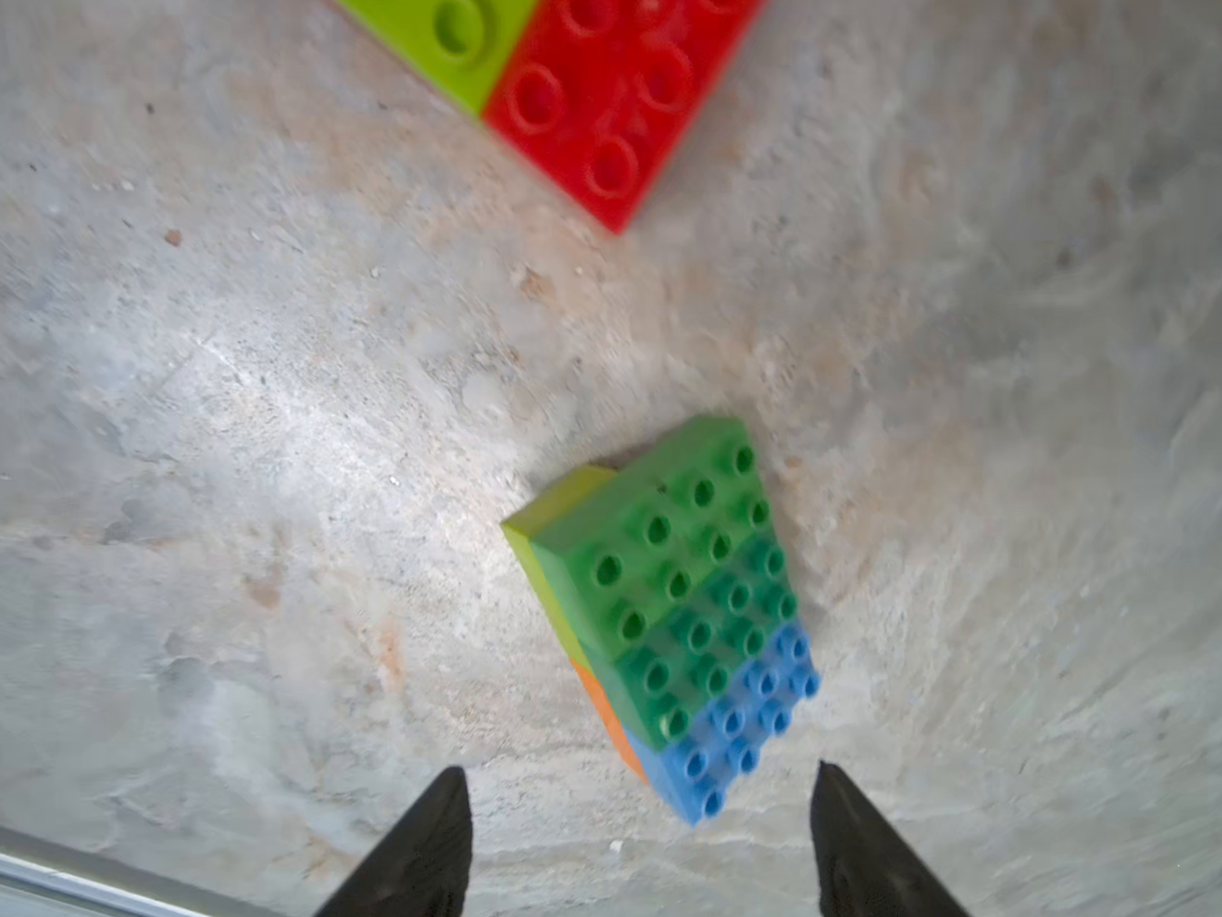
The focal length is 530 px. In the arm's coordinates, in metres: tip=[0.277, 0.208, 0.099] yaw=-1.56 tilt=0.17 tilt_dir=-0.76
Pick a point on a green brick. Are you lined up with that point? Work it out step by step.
Green brick: pixel (455, 30)
Going straight down, the gripper lands at: (616, 634)
Offset right in the image ≈ -0.029 m
Offset up in the image ≈ 0.119 m
Image right, in the arm's axes = (cos(yaw), sin(yaw)) = (cos(-1.56), sin(-1.56)) = (0.011, -1.000)
Image up, in the arm's axes = (-sin(yaw), cos(yaw)) = (1.000, 0.011)
Move = offset right · image right + offset up · image up = -0.029 · (0.011, -1.000) + 0.119 · (1.000, 0.011) = (0.119, 0.030) m
New position = tip + move = (0.277, 0.208) + (0.119, 0.030) = (0.396, 0.238) m
Distance to move = √(0.119² + 0.030²) = 0.123 m
Lined up (within 0.02 m)? 0.123 ≥ 0.02, so no
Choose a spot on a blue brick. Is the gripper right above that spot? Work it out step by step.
Blue brick: pixel (695, 768)
Going straight down, the gripper lands at: (616, 634)
Offset right in the image ≈ 0.023 m
Offset up in the image ≈ -0.048 m
Image right, in the arm's axes = (cos(yaw), sin(yaw)) = (cos(-1.56), sin(-1.56)) = (0.011, -1.000)
Image up, in the arm's axes = (-sin(yaw), cos(yaw)) = (1.000, 0.011)
Move = offset right · image right + offset up · image up = 0.023 · (0.011, -1.000) + (-0.048) · (1.000, 0.011) = (-0.048, -0.024) m
New position = tip + move = (0.277, 0.208) + (-0.048, -0.024) = (0.229, 0.184) m
Distance to move = √((-0.048)² + (-0.024)²) = 0.054 m
Lined up (within 0.02 m)? 0.054 ≥ 0.02, so no
